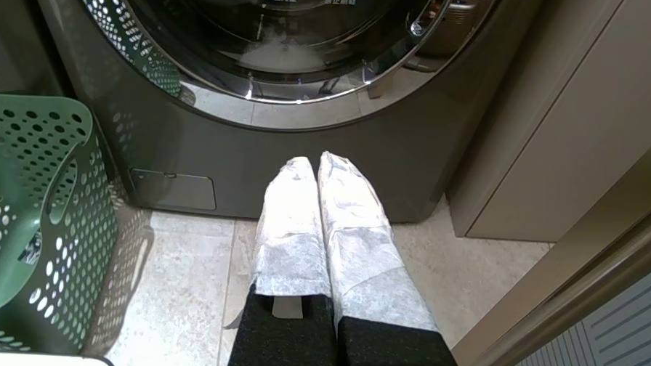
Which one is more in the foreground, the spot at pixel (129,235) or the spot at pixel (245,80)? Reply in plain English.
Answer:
That would be the spot at pixel (245,80).
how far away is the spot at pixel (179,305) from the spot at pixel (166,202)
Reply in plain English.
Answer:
Around 0.214 m.
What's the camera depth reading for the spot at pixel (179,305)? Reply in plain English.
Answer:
0.858 m from the camera.
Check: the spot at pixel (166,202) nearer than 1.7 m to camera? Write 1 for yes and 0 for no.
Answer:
1
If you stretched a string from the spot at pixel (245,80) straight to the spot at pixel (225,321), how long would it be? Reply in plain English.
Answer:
They're about 0.444 m apart.
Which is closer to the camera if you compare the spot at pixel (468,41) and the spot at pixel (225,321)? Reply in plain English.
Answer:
The spot at pixel (468,41) is nearer.
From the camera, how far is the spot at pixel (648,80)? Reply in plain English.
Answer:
Its depth is about 0.676 m.
